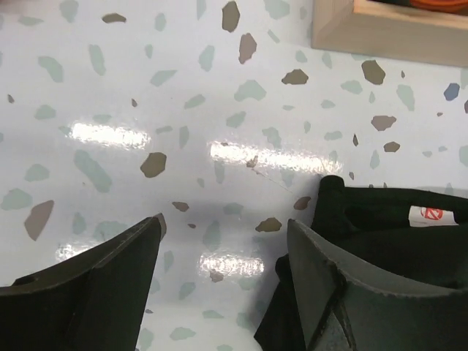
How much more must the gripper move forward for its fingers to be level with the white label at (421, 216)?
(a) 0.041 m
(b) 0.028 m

(a)

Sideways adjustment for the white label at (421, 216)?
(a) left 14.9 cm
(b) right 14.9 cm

(b)

